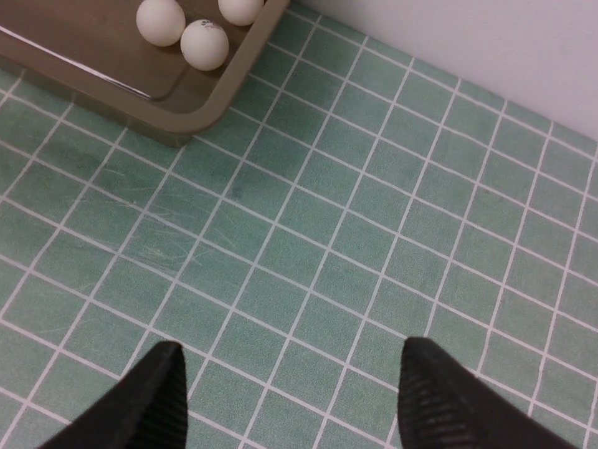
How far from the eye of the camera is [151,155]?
0.452 metres

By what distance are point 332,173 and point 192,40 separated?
0.157m

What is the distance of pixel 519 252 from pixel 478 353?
9.8cm

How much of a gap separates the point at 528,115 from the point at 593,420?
27.0 centimetres

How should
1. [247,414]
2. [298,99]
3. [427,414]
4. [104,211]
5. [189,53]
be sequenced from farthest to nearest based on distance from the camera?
1. [298,99]
2. [189,53]
3. [104,211]
4. [247,414]
5. [427,414]

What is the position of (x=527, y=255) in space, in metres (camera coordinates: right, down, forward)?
(0.192, 0.026, 0.486)

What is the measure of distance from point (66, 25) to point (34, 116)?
9.0cm

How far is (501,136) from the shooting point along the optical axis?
20.72 inches

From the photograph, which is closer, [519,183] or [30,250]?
[30,250]

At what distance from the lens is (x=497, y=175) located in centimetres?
51.0

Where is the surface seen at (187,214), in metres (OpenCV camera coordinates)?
(-0.087, -0.008, 0.440)

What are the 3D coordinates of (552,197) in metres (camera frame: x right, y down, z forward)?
(0.224, -0.023, 0.512)

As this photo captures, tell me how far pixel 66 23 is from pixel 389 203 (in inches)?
12.35

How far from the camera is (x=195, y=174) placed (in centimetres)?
45.4

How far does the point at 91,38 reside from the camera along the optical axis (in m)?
0.478

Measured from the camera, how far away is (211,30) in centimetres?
45.8

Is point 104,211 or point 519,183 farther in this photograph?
point 519,183

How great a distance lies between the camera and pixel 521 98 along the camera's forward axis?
0.539m

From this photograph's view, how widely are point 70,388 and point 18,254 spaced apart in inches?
4.16

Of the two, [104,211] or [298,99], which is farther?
[298,99]

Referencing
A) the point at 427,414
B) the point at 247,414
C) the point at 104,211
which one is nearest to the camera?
the point at 427,414

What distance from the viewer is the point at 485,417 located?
84mm

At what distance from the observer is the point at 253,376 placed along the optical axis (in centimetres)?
40.5
